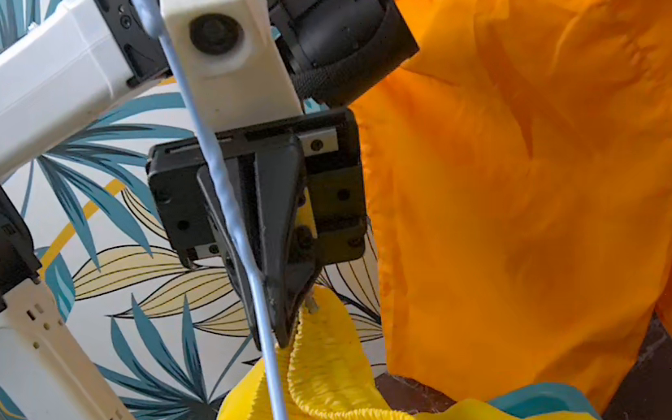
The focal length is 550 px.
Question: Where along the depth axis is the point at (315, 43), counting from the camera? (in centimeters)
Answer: It's about 31.5 cm away.

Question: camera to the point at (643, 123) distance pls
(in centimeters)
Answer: The depth is 39.6 cm.

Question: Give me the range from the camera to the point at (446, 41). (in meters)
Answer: It's about 0.419 m away.

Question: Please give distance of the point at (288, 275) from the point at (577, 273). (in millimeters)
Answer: Roughly 328 mm.

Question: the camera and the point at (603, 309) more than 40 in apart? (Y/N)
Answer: N

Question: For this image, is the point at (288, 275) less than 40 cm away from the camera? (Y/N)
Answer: Y

